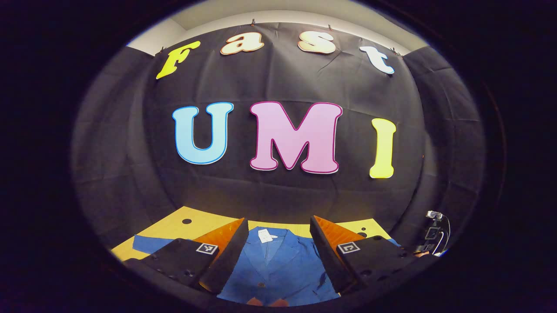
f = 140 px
[request] Judging from the image, how far is point column 305, row 73 from point column 330, row 172, in centimeters? Return JSON.
[reply] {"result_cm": 47.9}
[request] Judging from the image, how far is point column 278, row 60 from point column 172, row 175, in centimeters? Return JSON.
[reply] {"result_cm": 89.9}
[request] Judging from the image, how far is point column 323, row 111 from point column 353, row 116, in centimeters? Return JSON.
[reply] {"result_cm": 12.9}
[request] Work out which of point column 172, row 175 and point column 305, row 73 is closer to the camera. Return JSON.
[reply] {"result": "point column 305, row 73"}
[request] Report the depth value at point column 330, row 172. Use centimeters. Return JSON.
[reply] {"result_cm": 53.5}
